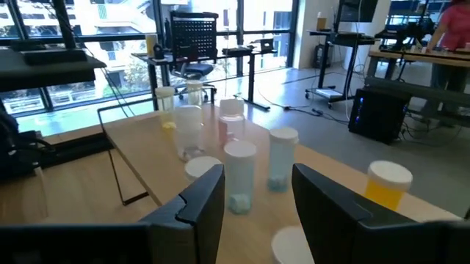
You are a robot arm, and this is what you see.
State whether the white cap @ (294, 246) appears left or right of the gripper.
right
How far is it, along the gripper's heading, from the fingertips to the white cap @ (294, 246)? A rough figure will do.
~0.04 meters
Is it an upward or downward move in the gripper's image to point at the white cap @ (294, 246)?
down
